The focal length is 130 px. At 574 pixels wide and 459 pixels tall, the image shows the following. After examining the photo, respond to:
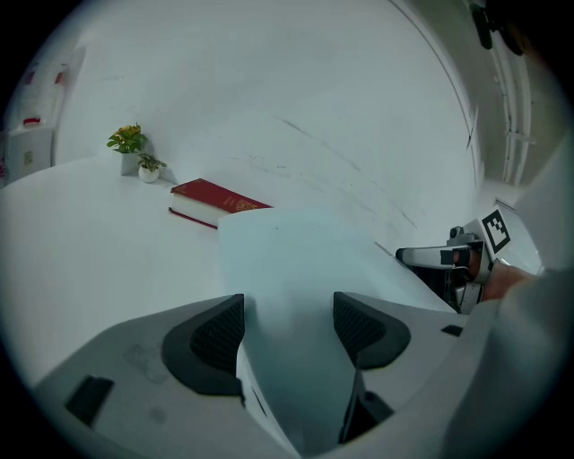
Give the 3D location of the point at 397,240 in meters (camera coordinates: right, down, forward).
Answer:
(0.681, 0.079, 0.721)

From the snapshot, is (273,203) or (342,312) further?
(273,203)

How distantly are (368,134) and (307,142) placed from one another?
248mm

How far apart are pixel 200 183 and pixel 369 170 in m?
0.597

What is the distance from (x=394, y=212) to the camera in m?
0.603

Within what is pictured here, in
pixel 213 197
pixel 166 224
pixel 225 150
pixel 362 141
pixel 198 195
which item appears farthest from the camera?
pixel 362 141

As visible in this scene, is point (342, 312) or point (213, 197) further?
point (213, 197)

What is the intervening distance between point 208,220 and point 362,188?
551mm

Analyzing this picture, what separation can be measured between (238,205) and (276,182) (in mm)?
163

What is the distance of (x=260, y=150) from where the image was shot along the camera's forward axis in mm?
372

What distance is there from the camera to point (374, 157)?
44.9 cm

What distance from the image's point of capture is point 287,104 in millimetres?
320

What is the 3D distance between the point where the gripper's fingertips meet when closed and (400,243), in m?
0.961

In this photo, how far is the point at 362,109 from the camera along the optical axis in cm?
35.5

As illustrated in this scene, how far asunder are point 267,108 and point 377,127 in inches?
15.99

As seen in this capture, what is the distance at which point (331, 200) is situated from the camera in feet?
1.645

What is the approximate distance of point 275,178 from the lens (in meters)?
0.424

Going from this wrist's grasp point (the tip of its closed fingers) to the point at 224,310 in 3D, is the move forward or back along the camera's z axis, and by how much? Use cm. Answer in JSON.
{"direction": "back", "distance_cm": 4.9}

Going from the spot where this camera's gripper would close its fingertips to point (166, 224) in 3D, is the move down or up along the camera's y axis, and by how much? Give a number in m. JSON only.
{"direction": "up", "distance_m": 0.061}

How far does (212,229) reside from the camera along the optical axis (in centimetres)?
28.2

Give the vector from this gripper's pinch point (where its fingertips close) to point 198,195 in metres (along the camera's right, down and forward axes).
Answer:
(-0.209, -0.125, 0.153)

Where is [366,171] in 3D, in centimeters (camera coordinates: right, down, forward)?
(30.4, -22.5, 47.3)

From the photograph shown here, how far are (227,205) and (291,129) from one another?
0.299 meters

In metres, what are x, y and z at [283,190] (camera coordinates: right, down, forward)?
(-0.019, -0.128, 0.447)

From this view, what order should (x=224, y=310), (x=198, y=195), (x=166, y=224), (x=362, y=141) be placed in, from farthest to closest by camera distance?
(x=362, y=141)
(x=198, y=195)
(x=166, y=224)
(x=224, y=310)

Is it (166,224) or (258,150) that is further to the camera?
(258,150)

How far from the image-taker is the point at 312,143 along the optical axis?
1.286 feet
